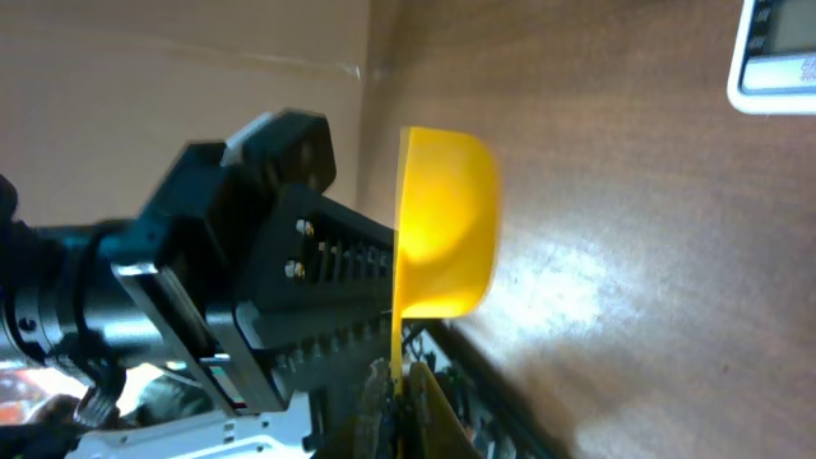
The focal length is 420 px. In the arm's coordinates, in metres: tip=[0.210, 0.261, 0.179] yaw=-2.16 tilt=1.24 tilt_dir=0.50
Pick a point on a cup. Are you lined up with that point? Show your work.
Cup: at (446, 242)
Spot straight below the gripper: right of the picture
Gap right in the picture ≈ -0.005 m
Gap up in the picture ≈ 0.031 m
Picture right, in the arm's axes = (cos(yaw), sin(yaw)) = (cos(-2.16), sin(-2.16)) = (-0.556, -0.831)
Picture up, in the arm's axes = (-sin(yaw), cos(yaw)) = (0.831, -0.556)
Move = gap right × picture right + gap up × picture up = -0.005 × (-0.556, -0.831) + 0.031 × (0.831, -0.556) = (0.029, -0.013) m
Goal = tip + move = (0.210, 0.261) + (0.029, -0.013) = (0.239, 0.248) m
Distance to move = √(0.029² + (-0.013)²) = 0.032 m
Lined up (within 0.02 m)? 0.032 ≥ 0.02, so no
